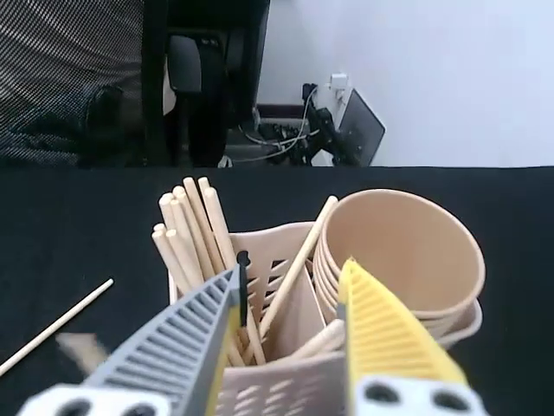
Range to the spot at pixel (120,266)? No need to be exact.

0.37 metres.

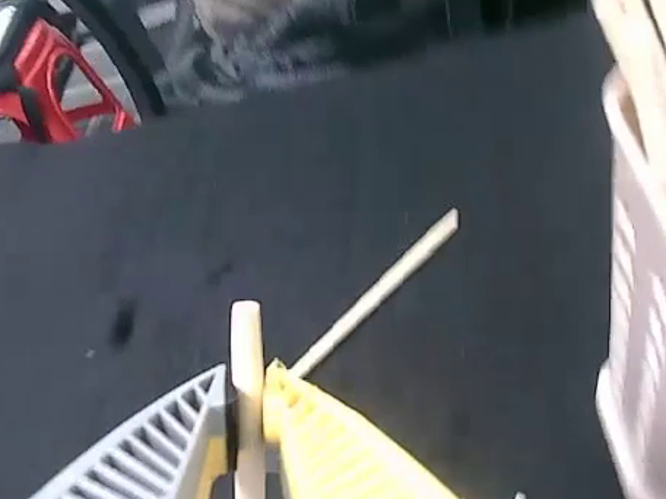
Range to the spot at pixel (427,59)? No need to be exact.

0.46 metres.

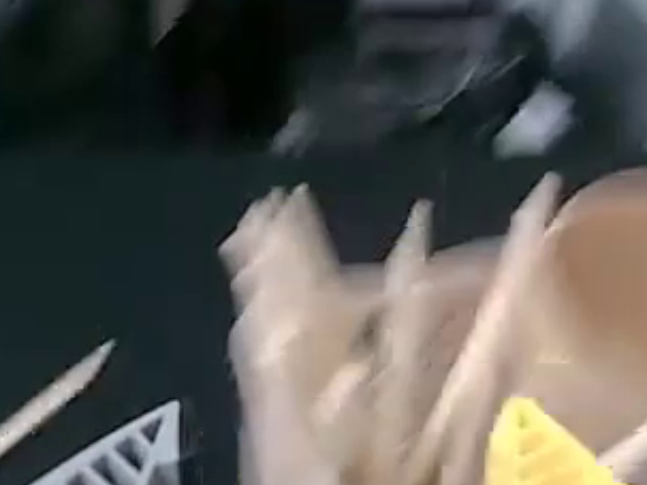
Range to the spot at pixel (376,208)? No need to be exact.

0.46 metres.

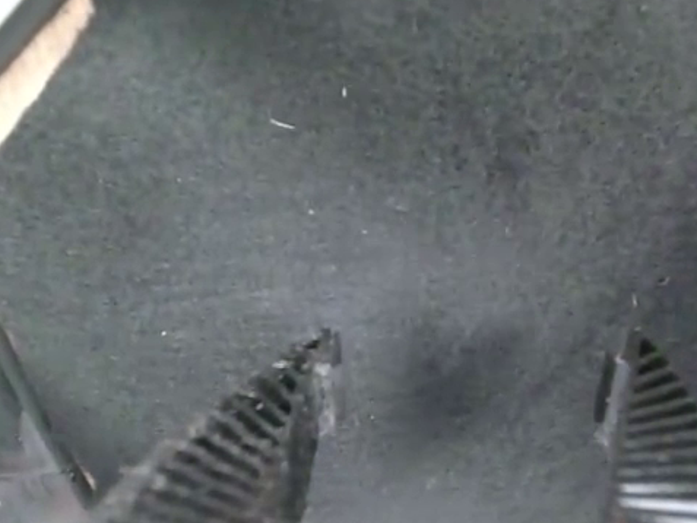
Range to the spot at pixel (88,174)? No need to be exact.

0.14 metres.

